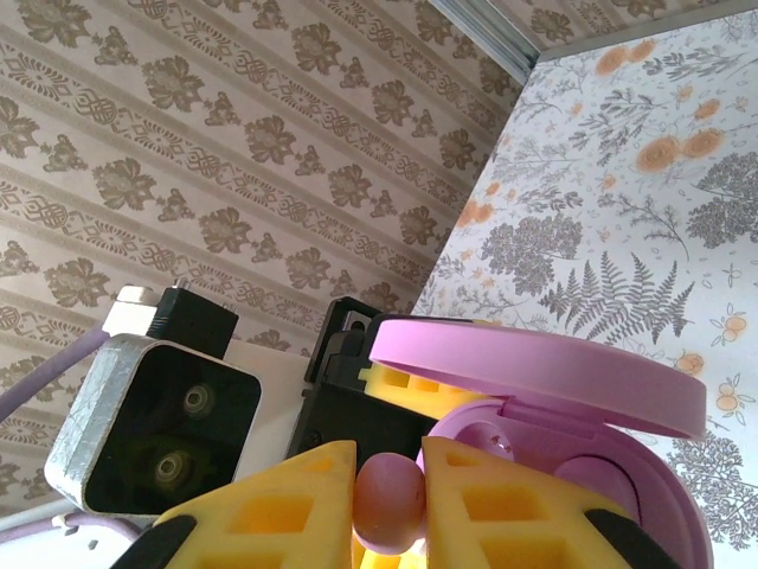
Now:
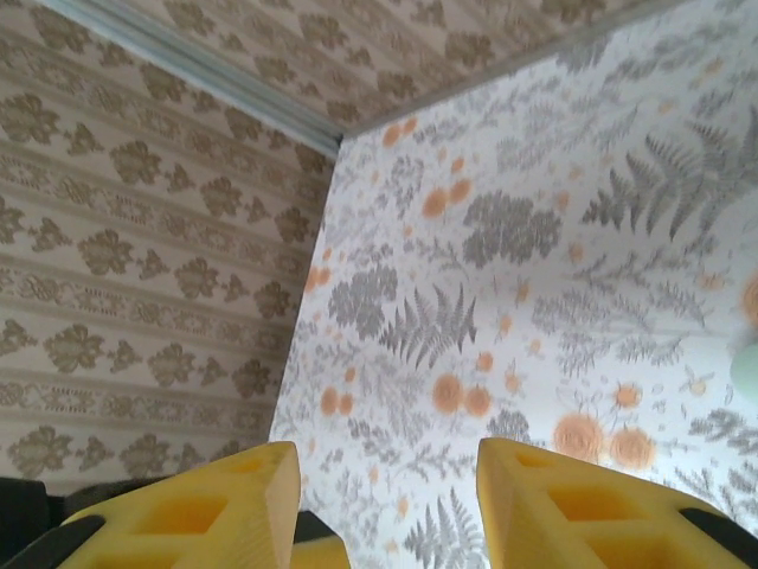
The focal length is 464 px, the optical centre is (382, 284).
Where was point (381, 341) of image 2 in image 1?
[544, 302]
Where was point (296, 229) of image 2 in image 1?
[460, 154]
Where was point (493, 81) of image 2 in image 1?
out of view
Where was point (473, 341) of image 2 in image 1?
[677, 335]
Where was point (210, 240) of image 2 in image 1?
[370, 147]
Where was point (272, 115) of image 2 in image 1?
[466, 17]
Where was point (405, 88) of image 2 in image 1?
[646, 2]
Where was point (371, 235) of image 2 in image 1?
[555, 177]
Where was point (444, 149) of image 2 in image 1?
[690, 87]
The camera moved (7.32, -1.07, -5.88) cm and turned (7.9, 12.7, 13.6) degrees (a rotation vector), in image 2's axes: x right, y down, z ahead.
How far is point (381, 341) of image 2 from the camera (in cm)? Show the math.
In image 1: (544, 302)
Lens distortion: small
With the camera's turn undone = (544, 302) rotated by (-7.9, -12.7, -13.6) degrees = (444, 338)
Parallax in x = 444 - 381 = 63 px
Pixels from centre = 444 - 382 = 62 px
Depth = (focal length × move right - pixels from centre × move ahead) / parallax = (464 × 7.32 - 62 × (-5.88)) / 63 = (3396.48 - (-364.56)) / 63 = 3761.04 / 63 = 59.7 cm
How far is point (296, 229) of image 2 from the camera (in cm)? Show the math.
In image 1: (460, 154)
Lens distortion: small
With the camera's turn undone = (460, 154) rotated by (-7.9, -12.7, -13.6) degrees = (332, 219)
Parallax in x = 332 - 296 = 36 px
Pixels from centre = 332 - 382 = -50 px
Depth = (focal length × move right - pixels from centre × move ahead) / parallax = (464 × 7.32 - (-50) × (-5.88)) / 36 = (3396.48 - 294) / 36 = 3102.48 / 36 = 86.2 cm
